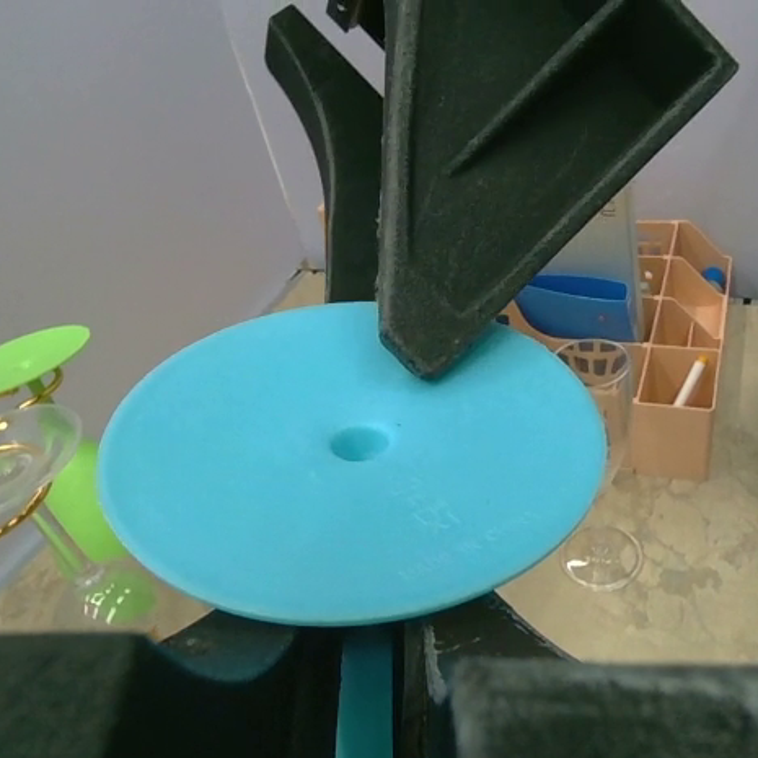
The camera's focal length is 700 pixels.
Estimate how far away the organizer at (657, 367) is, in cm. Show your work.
Actual size ≈ 8.2 cm
Edge pixels: (628, 345), (720, 353)
Size in pixels = √((720 - 628)² + (353 - 345)²) = 92 px
Depth = focal length × actual size / size in pixels = 700 × 8.2 / 92 = 62.4 cm
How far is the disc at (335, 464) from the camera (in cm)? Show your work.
Actual size ≈ 6.7 cm
Edge pixels: (100, 464), (603, 464)
Size in pixels = 603 - 100 = 503 px
Depth = focal length × actual size / size in pixels = 700 × 6.7 / 503 = 9.3 cm
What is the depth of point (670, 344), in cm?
71.7
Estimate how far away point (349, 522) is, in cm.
8.8
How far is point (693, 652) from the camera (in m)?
0.516
